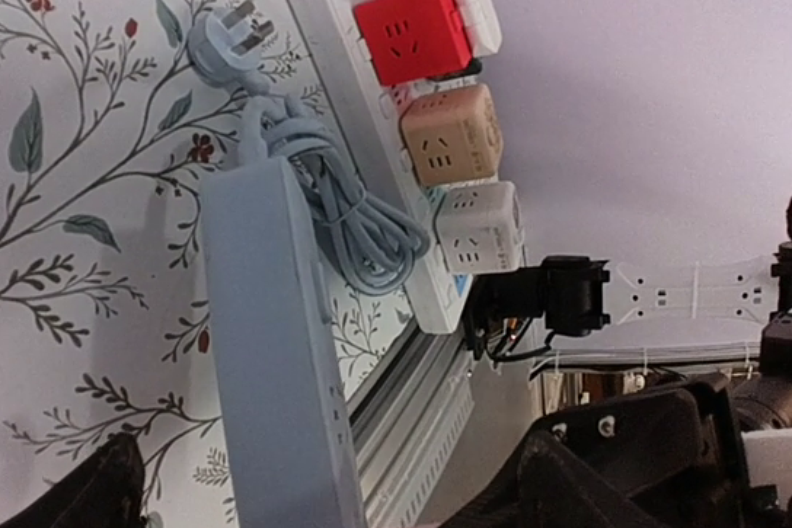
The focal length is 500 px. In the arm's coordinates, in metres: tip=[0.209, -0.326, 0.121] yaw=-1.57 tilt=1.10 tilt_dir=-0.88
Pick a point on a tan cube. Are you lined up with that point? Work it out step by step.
Tan cube: at (449, 127)
Going straight down, the gripper lands at: (238, 445)
Offset right in the picture ~ 0.219 m
Offset up in the picture ~ 0.148 m
Picture right, in the arm's axes = (cos(yaw), sin(yaw)) = (cos(-1.57), sin(-1.57)) = (0.001, -1.000)
Picture up, in the arm's axes = (-sin(yaw), cos(yaw)) = (1.000, 0.001)
Move = offset right * picture right + offset up * picture up = 0.219 * (0.001, -1.000) + 0.148 * (1.000, 0.001) = (0.148, -0.219) m
New position = tip + move = (0.209, -0.326) + (0.148, -0.219) = (0.357, -0.545) m
Distance to move = sqrt(0.148**2 + (-0.219)**2) = 0.264 m
Lined up (within 0.02 m)? 0.264 >= 0.02, so no
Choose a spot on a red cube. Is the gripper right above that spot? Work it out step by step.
Red cube: at (411, 25)
Going straight down, the gripper lands at: (238, 445)
Offset right in the picture ~ 0.168 m
Offset up in the picture ~ 0.202 m
Picture right, in the arm's axes = (cos(yaw), sin(yaw)) = (cos(-1.57), sin(-1.57)) = (0.001, -1.000)
Picture up, in the arm's axes = (-sin(yaw), cos(yaw)) = (1.000, 0.001)
Move = offset right * picture right + offset up * picture up = 0.168 * (0.001, -1.000) + 0.202 * (1.000, 0.001) = (0.202, -0.168) m
New position = tip + move = (0.209, -0.326) + (0.202, -0.168) = (0.411, -0.494) m
Distance to move = sqrt(0.202**2 + (-0.168)**2) = 0.263 m
Lined up (within 0.02 m)? 0.263 >= 0.02, so no
